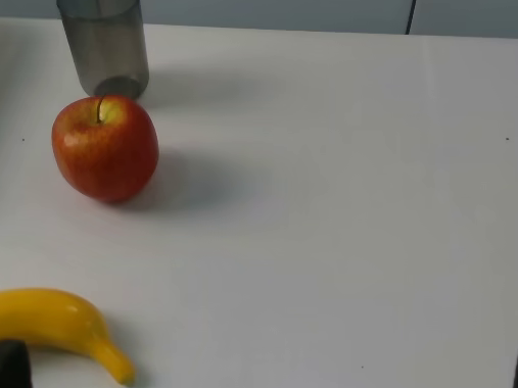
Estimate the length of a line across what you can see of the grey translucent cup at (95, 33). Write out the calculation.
Physical size ≈ 6.5 cm
Edges: (67, 37), (144, 27)
Size in pixels = sqrt((144 - 67)^2 + (37 - 27)^2) = 78 px
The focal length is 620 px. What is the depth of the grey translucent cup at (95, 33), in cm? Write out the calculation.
Depth = focal length * physical size / size in pixels = 620 * 6.5 / 78 = 51.7 cm
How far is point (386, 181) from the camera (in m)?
0.52
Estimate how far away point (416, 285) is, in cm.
44.8
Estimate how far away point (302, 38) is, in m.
0.65
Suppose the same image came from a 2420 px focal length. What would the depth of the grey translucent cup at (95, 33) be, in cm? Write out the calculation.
Depth = focal length * physical size / size in pixels = 2420 * 6.5 / 78 = 201.7 cm
